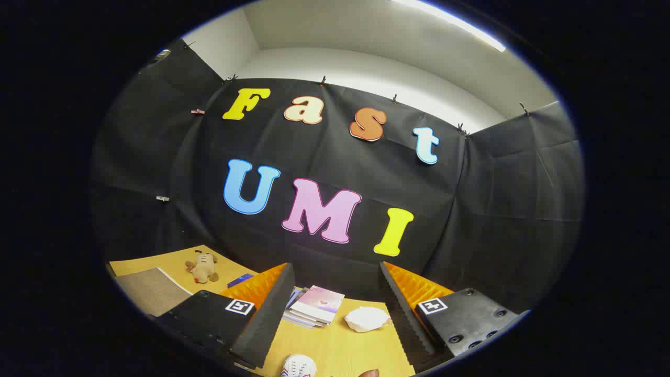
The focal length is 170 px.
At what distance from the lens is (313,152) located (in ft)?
2.947

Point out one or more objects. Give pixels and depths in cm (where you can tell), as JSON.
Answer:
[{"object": "plush toy", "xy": [203, 267], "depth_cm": 50.7}, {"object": "yellow table", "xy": [345, 350]}, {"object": "white shoe", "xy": [366, 318], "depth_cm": 45.2}]

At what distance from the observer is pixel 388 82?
1.030 m

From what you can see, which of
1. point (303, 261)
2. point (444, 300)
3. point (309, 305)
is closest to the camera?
point (444, 300)

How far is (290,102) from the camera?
36.67 inches

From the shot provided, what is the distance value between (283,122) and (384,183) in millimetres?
725

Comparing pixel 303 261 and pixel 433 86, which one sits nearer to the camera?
pixel 303 261

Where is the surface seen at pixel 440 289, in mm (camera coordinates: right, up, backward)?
(66, -71, -82)

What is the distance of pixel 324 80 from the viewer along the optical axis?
97.6 cm

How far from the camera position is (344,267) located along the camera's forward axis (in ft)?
2.774

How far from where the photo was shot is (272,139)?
0.903m

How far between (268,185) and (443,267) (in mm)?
1173

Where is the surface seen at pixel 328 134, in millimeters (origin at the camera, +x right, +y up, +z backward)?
(-64, 391, -905)

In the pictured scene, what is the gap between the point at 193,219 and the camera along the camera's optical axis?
84.6 cm

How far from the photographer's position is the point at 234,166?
2.878 ft

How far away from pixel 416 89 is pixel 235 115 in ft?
4.618

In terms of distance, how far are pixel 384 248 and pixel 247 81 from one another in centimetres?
174.4

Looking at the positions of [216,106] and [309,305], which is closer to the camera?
[309,305]
